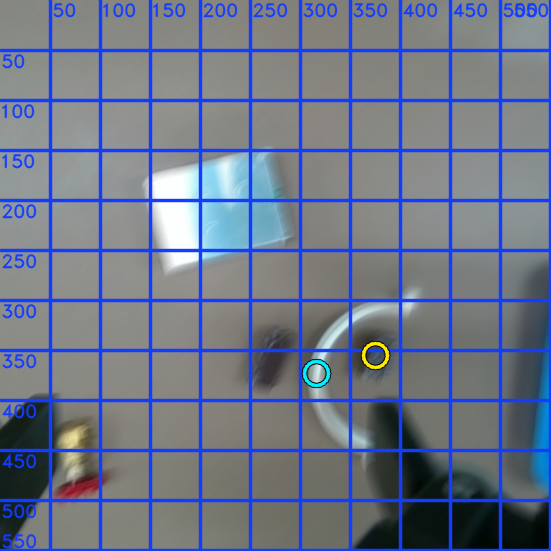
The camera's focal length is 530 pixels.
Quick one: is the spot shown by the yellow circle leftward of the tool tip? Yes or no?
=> No
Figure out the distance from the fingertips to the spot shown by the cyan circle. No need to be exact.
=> The spot shown by the cyan circle sits 432mm from the gripper's fingertips.
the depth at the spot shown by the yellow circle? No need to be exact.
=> The estimated depth of the spot shown by the yellow circle from the camera is 574mm.
